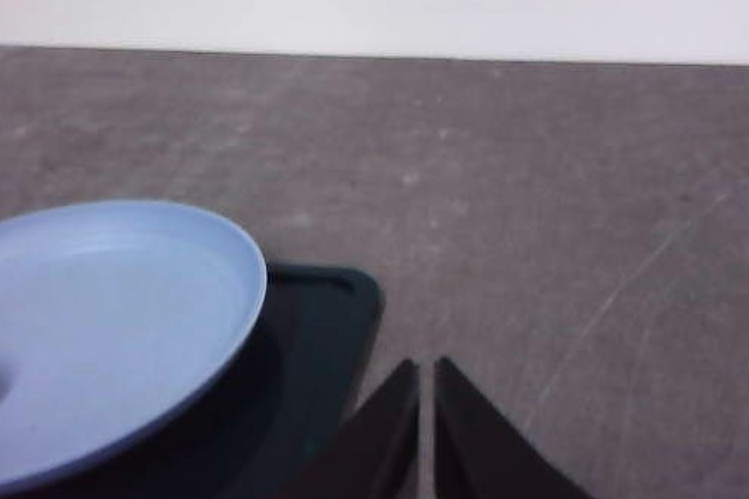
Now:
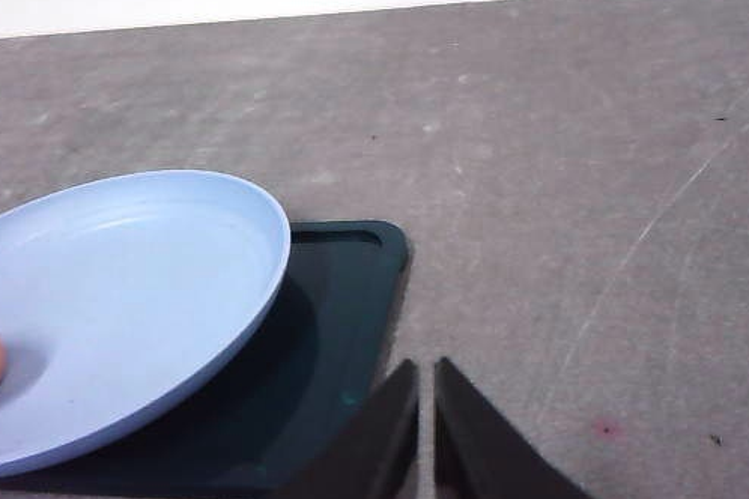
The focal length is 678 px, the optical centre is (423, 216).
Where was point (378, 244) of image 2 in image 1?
[350, 292]
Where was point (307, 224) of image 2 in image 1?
[282, 266]
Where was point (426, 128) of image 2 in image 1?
[405, 179]
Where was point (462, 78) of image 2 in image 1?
[443, 133]
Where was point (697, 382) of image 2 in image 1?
[648, 456]
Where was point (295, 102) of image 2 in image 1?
[278, 141]
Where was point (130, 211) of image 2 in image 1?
[105, 238]
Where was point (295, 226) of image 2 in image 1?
[271, 267]
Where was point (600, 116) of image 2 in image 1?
[573, 184]
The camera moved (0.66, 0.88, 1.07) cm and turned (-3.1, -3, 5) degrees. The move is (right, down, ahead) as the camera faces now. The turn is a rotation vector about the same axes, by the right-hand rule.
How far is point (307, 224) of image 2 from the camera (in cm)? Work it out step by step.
Same point in image 1: (282, 266)
Lens distortion: small
Corrected for the turn = (282, 266) rotated by (3.1, 3, -5) degrees = (322, 239)
Parallax in x = 322 - 307 = 15 px
Pixels from centre = 322 - 423 = -101 px
Depth = (focal length × move right - pixels from centre × move ahead) / parallax = (678 × 0.66 - (-101) × 1.07) / 15 = (447.48 - (-108.07)) / 15 = 555.55 / 15 = 37.0 cm
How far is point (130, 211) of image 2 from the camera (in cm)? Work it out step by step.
Same point in image 1: (105, 238)
Lens distortion: small
Corrected for the turn = (105, 238) rotated by (3.1, 3, -5) degrees = (149, 227)
Parallax in x = 149 - 130 = 19 px
Pixels from centre = 149 - 423 = -274 px
Depth = (focal length × move right - pixels from centre × move ahead) / parallax = (678 × 0.66 - (-274) × 1.07) / 19 = (447.48 - (-293.18)) / 19 = 740.66 / 19 = 39.0 cm
